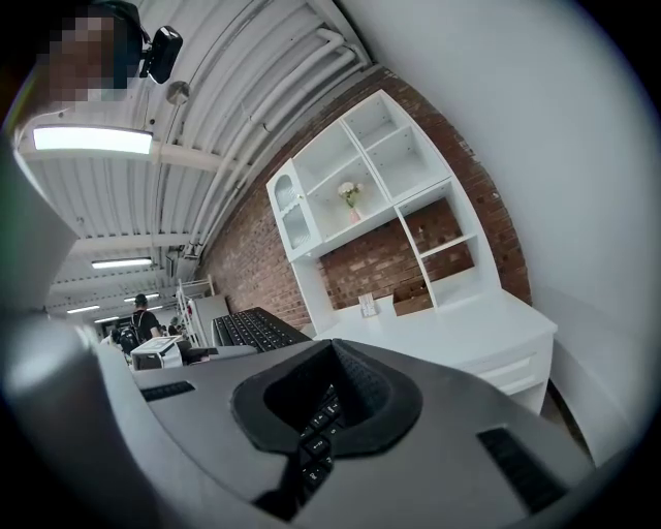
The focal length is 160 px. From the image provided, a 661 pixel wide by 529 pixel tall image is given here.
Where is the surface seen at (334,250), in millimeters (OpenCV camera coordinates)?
(6, -84, 1179)

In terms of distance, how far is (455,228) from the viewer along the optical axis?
752 millimetres

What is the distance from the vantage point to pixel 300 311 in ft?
4.639

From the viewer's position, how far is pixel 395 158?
2.596 feet

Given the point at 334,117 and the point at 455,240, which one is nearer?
the point at 455,240

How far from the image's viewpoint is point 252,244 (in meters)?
1.748

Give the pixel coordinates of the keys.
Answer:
[315, 442]

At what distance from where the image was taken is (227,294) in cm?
226.2

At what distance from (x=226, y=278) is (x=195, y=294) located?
141.4cm

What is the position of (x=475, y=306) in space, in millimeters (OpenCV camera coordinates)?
(550, 173, 468)

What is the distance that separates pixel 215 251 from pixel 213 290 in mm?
757

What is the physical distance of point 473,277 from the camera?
65.5cm

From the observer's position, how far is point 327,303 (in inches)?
43.47

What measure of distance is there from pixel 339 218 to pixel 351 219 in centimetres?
14.1

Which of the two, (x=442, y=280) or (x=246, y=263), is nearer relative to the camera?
(x=442, y=280)

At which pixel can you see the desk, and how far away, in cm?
(454, 332), 41.3 cm

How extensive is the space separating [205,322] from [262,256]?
148.6 centimetres

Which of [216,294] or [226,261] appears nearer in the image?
[226,261]

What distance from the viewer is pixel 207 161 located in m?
1.283
